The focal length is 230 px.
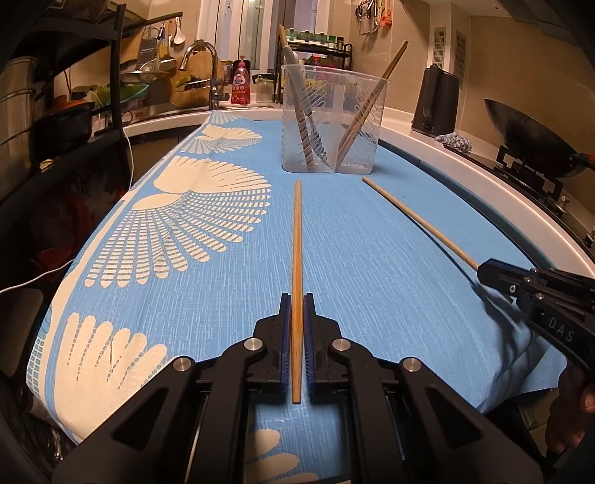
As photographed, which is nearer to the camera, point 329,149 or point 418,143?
point 329,149

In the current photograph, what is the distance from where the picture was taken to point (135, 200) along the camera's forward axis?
199 mm

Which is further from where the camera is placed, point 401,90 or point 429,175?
point 401,90

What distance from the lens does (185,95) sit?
905 millimetres

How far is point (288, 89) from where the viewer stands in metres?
0.250

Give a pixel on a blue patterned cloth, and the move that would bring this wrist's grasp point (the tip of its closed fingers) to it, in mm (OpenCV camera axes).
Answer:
[372,268], offset (55, -16, 32)

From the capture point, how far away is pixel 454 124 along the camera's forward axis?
0.555 meters

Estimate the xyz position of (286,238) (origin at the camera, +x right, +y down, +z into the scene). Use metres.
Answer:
(-0.009, -0.003, 0.186)

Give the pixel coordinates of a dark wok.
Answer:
(528,145)

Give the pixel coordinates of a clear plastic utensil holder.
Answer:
[331,123]

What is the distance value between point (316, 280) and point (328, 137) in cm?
22.9

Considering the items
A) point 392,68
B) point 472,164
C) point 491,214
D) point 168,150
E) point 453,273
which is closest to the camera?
point 453,273

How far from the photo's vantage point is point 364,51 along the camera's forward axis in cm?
82.1

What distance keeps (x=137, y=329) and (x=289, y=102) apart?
11.61 inches

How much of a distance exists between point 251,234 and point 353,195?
0.137 metres

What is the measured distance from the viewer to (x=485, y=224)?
0.250m

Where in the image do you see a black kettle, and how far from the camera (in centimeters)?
(437, 101), 50.3 centimeters

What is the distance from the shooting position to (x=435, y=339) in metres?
0.111

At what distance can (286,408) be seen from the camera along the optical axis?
3.22 inches

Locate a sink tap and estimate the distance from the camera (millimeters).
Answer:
[214,64], 816 millimeters

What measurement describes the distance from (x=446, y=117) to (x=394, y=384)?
77.8cm

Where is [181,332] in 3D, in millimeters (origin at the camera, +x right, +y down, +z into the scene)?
(-64, 50, 108)
